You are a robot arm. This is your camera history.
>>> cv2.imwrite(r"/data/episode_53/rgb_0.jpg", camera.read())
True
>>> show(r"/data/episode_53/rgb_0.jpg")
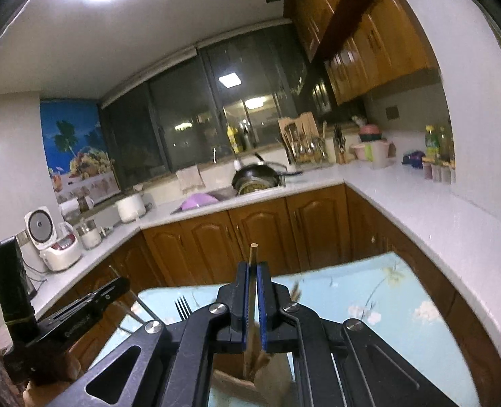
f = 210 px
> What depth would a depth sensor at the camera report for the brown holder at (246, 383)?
Roughly 0.157 m.
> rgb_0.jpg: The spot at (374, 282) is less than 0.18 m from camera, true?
No
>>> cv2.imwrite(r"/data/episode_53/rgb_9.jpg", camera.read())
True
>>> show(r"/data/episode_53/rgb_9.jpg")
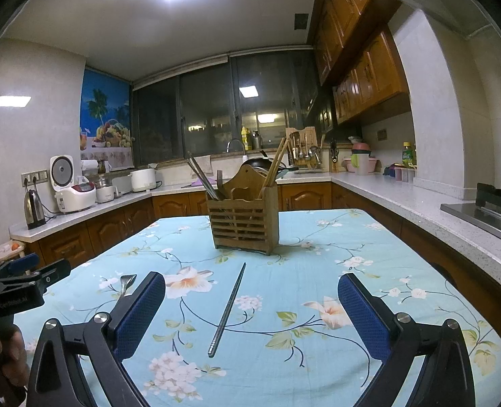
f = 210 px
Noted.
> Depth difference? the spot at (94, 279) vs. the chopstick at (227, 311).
0.079 m farther.
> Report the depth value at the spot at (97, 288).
Roughly 0.287 m from the viewpoint.
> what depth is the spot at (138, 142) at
The depth is 2.230 m.
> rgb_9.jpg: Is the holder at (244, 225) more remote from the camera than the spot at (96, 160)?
No
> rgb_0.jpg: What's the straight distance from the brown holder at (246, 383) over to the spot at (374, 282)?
0.337 m or so.
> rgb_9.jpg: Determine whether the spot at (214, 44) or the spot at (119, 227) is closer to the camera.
Closer: the spot at (119, 227)
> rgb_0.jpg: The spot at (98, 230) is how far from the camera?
Estimated at 1.186 m.
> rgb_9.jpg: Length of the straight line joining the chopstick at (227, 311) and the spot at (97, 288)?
Just about 0.263 m.
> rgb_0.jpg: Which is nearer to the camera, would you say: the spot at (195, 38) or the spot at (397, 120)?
That's the spot at (397, 120).
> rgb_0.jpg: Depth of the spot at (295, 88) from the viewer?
That's 1.555 m.
